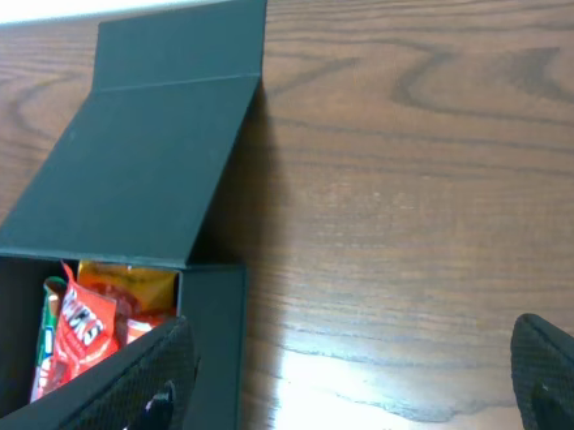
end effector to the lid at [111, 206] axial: 0.225 metres
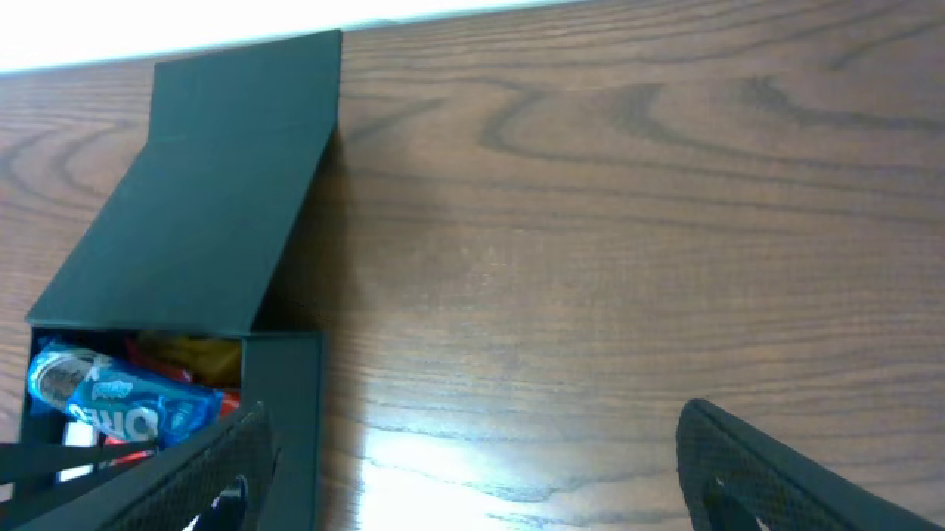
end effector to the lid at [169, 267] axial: 0.230 metres
